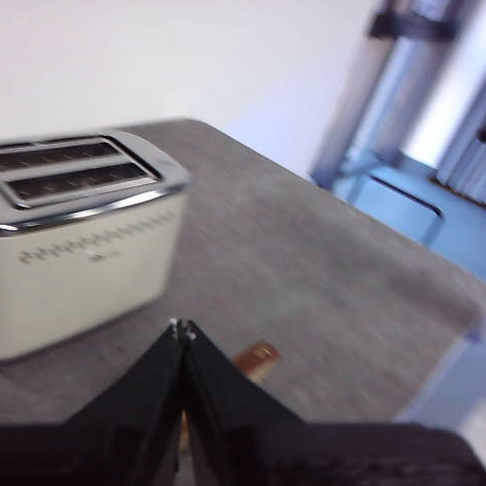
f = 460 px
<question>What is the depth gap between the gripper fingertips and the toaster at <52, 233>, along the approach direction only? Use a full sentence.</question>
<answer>The fingertips would come level with the toaster at <52, 233> after a forward move of 25.3 cm.</answer>
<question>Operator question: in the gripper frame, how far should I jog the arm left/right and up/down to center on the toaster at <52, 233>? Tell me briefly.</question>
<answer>Shift 11.0 cm left and 5.6 cm down.</answer>
